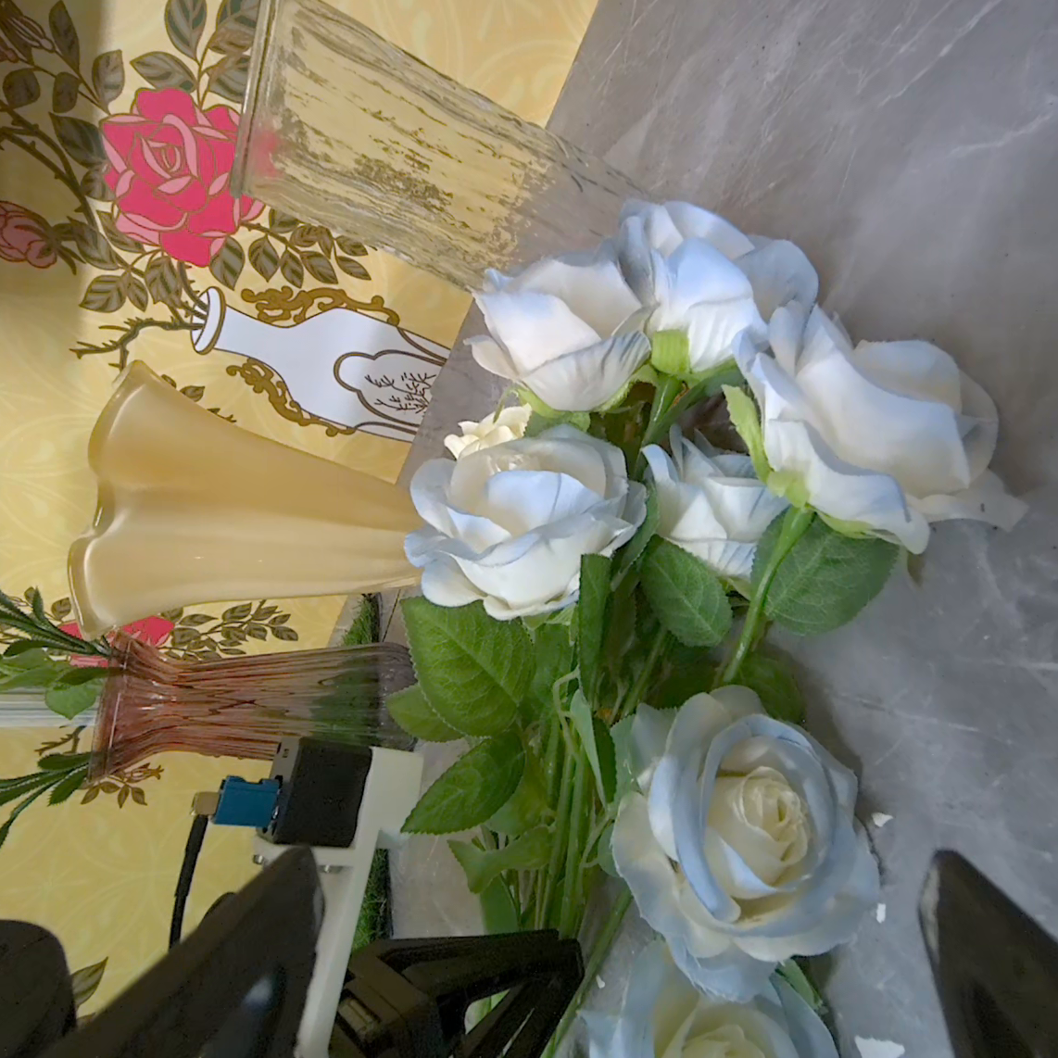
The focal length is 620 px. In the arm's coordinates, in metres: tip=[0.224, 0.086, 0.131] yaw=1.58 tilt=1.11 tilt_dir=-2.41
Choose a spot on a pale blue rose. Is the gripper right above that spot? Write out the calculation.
Pale blue rose: at (741, 852)
Where the gripper would land: (1005, 811)
Offset right in the image ≈ -0.055 m
Offset up in the image ≈ -0.013 m
Image right, in the arm's axes = (cos(yaw), sin(yaw)) = (cos(1.58), sin(1.58)) = (-0.009, 1.000)
Image up, in the arm's axes = (-sin(yaw), cos(yaw)) = (-1.000, -0.009)
Move = offset right × image right + offset up × image up = -0.055 × (-0.009, 1.000) + (-0.013) × (-1.000, -0.009) = (0.013, -0.055) m
Goal = tip + move = (0.224, 0.086) + (0.013, -0.055) = (0.237, 0.031) m
Distance to move = √(0.013² + (-0.055)²) = 0.057 m
Lined up (within 0.02 m)? 0.057 ≥ 0.02, so no
